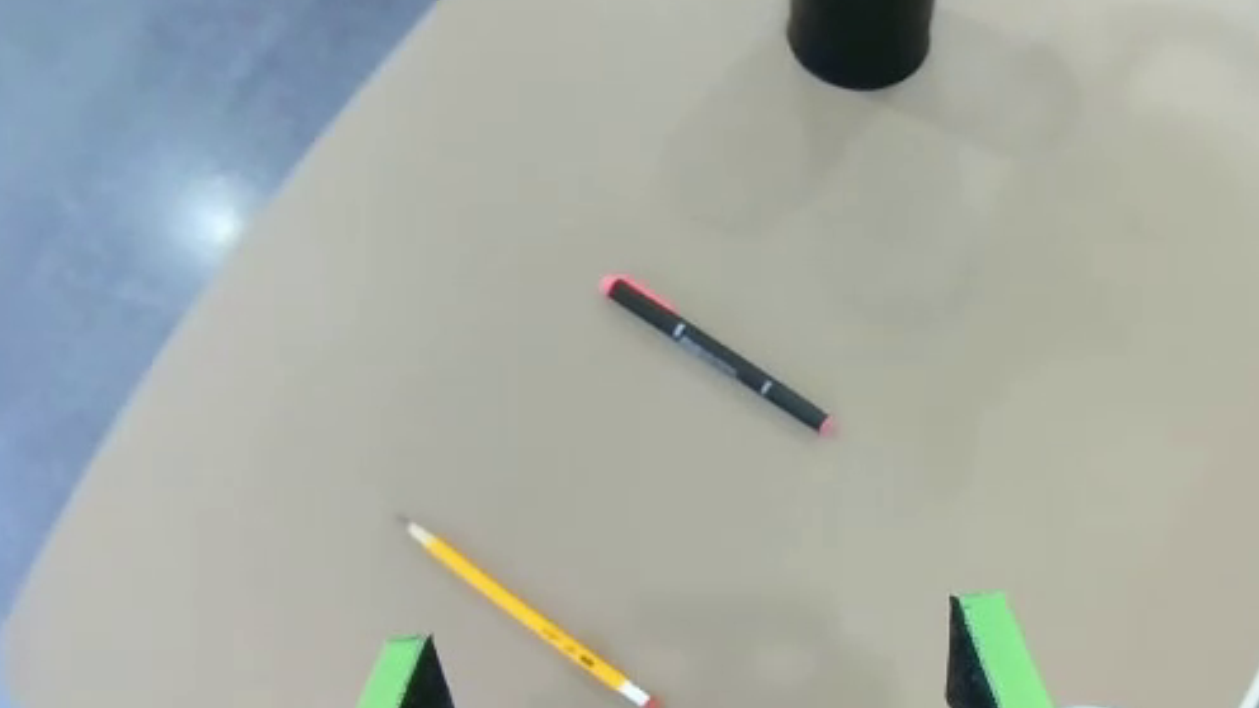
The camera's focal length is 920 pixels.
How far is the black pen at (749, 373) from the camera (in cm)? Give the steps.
Physical size ~ 13.9 cm
Opposite edges: (604, 278), (833, 428)
Size in the image = sqrt((833 - 604)**2 + (428 - 278)**2) = 274 px
Depth = focal length * physical size / size in the image = 920 * 13.9 / 274 = 46.7 cm
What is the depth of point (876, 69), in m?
0.479
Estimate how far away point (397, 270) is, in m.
0.496
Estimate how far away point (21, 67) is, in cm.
185.4
